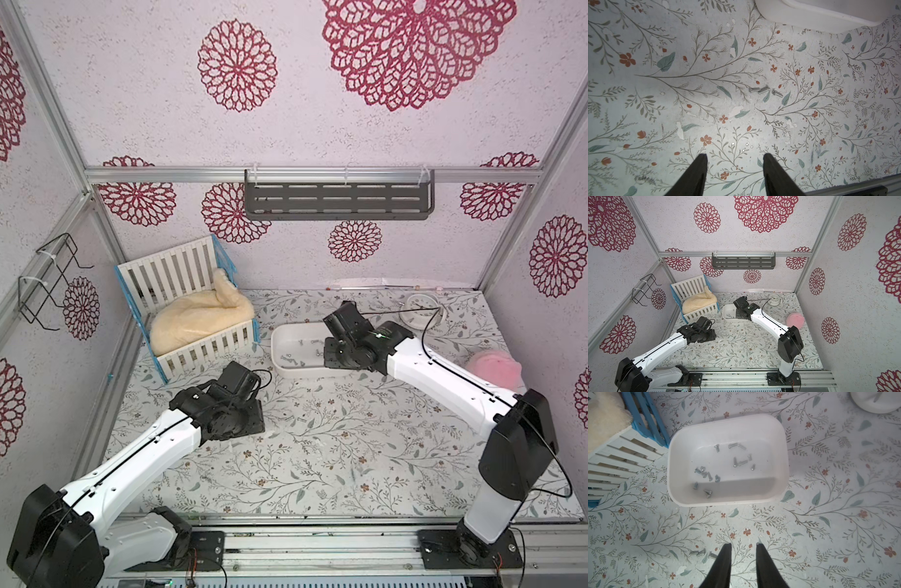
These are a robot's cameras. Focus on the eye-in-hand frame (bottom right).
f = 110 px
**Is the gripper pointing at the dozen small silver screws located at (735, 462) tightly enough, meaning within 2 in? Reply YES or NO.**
YES

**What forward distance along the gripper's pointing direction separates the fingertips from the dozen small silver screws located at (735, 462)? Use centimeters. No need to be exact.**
approximately 21 cm

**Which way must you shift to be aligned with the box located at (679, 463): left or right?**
left

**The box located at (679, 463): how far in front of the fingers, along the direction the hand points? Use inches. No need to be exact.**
approximately 8 in

